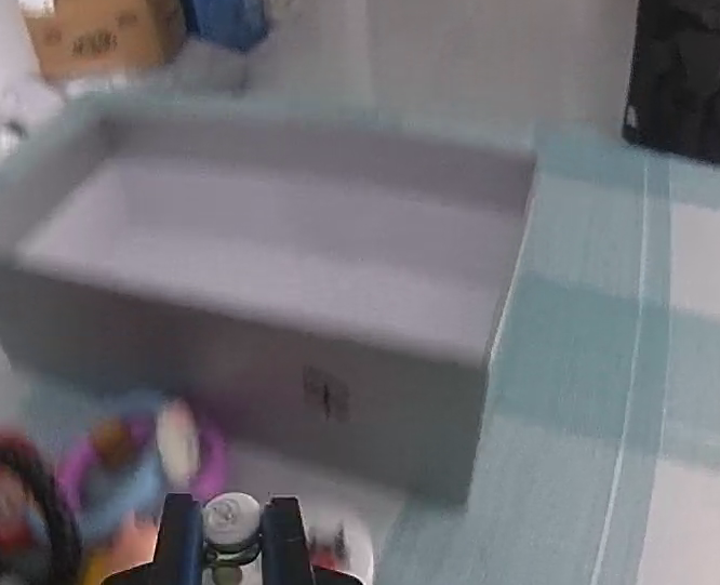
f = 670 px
The picture puts the spot at pixel (691, 566) at a depth of 16.5 cm.
The picture puts the spot at pixel (716, 410) at a depth of 20.5 cm.
The picture puts the spot at pixel (534, 396) at a depth of 21.5 cm.
